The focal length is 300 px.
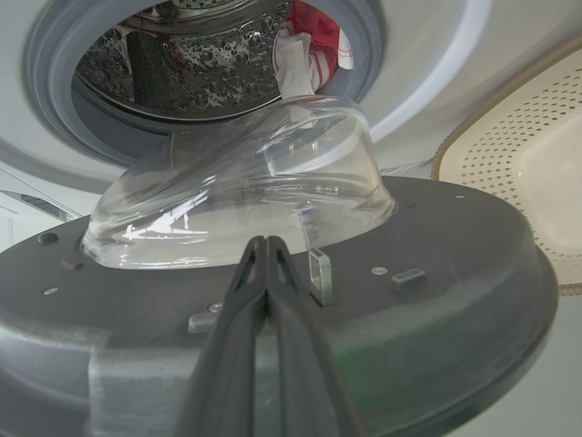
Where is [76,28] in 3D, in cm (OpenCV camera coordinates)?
(-10.5, -9.4, 13.2)

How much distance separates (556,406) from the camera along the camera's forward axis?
433mm

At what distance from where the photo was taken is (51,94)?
0.17 metres

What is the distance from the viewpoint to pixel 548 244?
0.45 metres

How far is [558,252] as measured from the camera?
439 mm

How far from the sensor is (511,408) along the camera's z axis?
18.72 inches

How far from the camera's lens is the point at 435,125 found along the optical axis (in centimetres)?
33.2

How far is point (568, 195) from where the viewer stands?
0.41m

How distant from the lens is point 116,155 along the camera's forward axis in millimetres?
270

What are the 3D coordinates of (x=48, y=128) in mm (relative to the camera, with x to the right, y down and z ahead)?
(-190, -71, 211)

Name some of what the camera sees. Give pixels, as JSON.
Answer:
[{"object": "perforated steel drum", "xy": [182, 73]}, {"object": "grey rubber ring", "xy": [48, 91]}]
